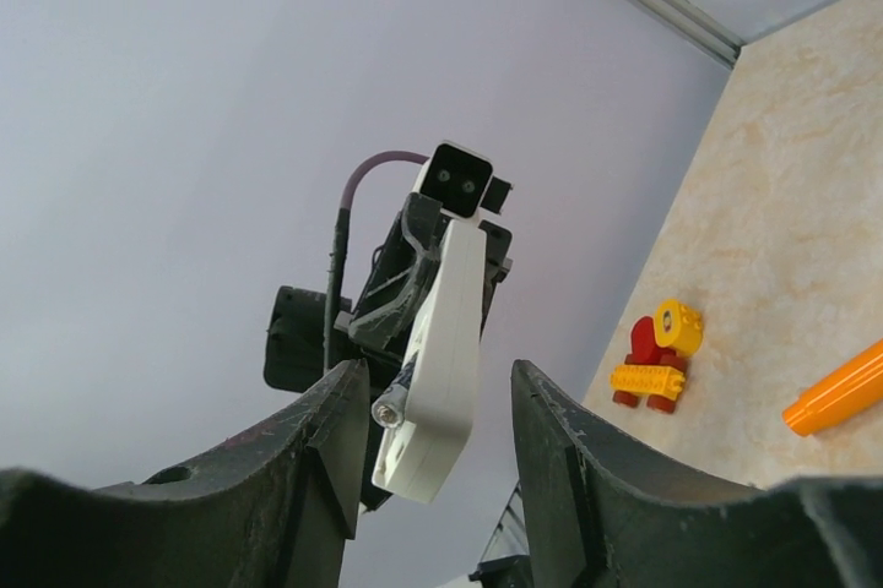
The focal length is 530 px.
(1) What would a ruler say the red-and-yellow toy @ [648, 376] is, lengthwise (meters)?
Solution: 0.133
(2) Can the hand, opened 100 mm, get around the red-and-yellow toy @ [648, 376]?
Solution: yes
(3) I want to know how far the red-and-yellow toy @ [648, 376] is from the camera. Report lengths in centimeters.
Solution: 58.8
